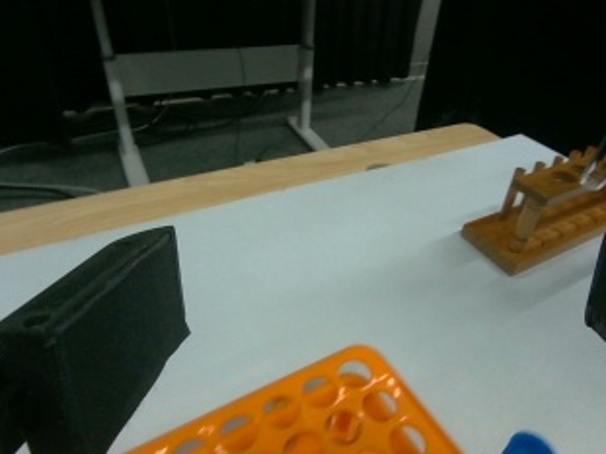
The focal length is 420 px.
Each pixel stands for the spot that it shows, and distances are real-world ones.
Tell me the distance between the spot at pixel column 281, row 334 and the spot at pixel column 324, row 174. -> 0.27 meters
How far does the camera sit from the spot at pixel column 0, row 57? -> 1.44 meters
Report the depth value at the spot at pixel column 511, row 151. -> 0.57 meters
